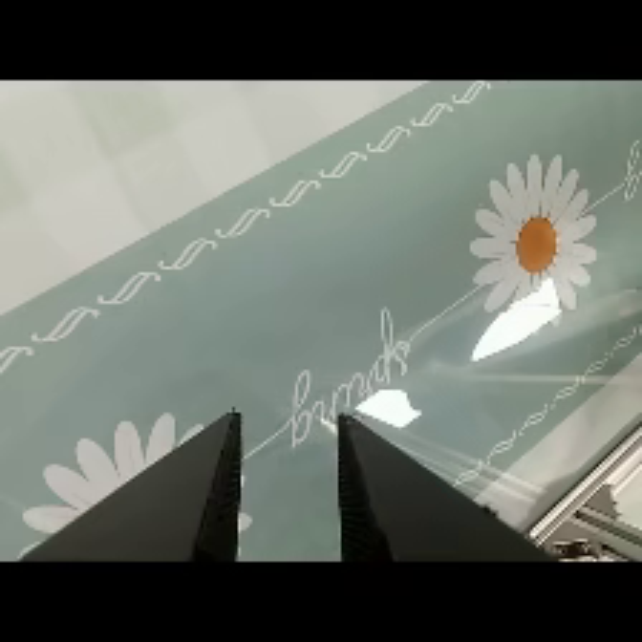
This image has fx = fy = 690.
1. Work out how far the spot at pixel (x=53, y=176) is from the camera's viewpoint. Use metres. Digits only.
0.311
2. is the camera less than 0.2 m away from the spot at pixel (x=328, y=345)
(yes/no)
No
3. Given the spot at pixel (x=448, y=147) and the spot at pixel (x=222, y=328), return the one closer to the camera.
spot at pixel (x=222, y=328)
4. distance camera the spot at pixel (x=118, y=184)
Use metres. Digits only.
0.326
